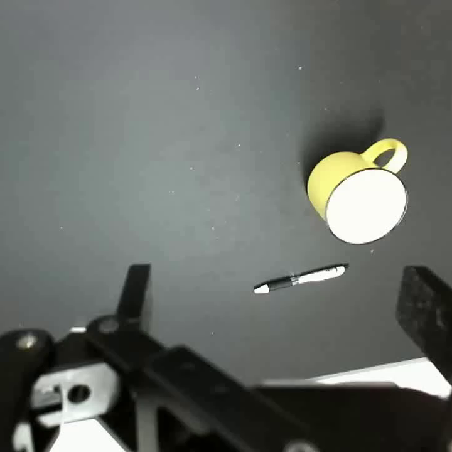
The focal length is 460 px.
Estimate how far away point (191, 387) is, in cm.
8.6
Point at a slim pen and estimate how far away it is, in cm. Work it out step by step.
Location: (302, 277)
Endpoints: (253, 290), (347, 267)
Size in pixels = √((347 − 253)² + (290 − 267)²) = 97 px
Real size ≈ 14.0 cm
Depth = focal length × real size ÷ size in pixels = 460 × 14.0 ÷ 97 = 66.4 cm
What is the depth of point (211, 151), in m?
0.57
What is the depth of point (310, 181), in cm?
58.0
